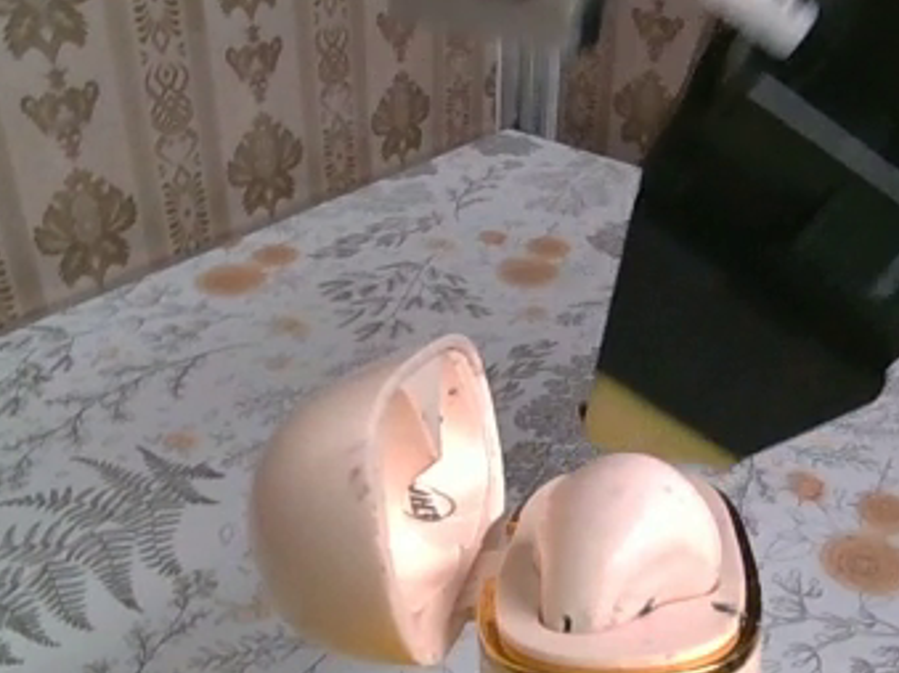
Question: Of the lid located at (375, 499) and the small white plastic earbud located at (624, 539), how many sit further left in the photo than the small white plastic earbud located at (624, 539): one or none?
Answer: One.

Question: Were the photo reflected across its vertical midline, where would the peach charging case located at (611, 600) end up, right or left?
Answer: Left.

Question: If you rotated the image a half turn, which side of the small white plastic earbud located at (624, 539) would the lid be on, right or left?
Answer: Right.

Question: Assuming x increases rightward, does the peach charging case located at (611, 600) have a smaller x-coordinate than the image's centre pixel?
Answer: No.

